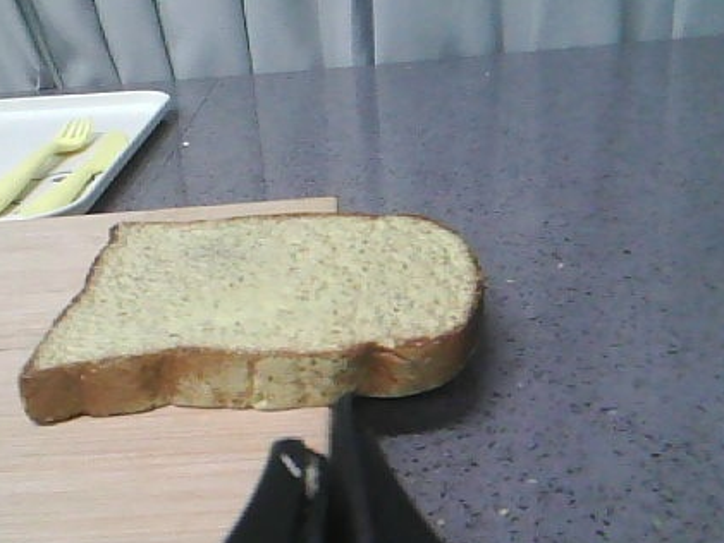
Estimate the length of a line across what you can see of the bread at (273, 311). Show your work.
Real span ~ 13.9 cm
Edges: (53, 324), (483, 299)
Span in the image = sqrt((483 - 53)**2 + (324 - 299)**2) = 431 px
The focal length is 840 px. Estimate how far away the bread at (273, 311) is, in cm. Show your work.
Distance = focal length * real span / span in the image = 840 * 13.9 / 431 = 27.1 cm
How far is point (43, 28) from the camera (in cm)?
74.8
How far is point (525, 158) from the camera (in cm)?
48.6
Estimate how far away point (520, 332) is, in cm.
31.2
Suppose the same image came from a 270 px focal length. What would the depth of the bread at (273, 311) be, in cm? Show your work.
Distance = focal length * real span / span in the image = 270 * 13.9 / 431 = 8.7 cm
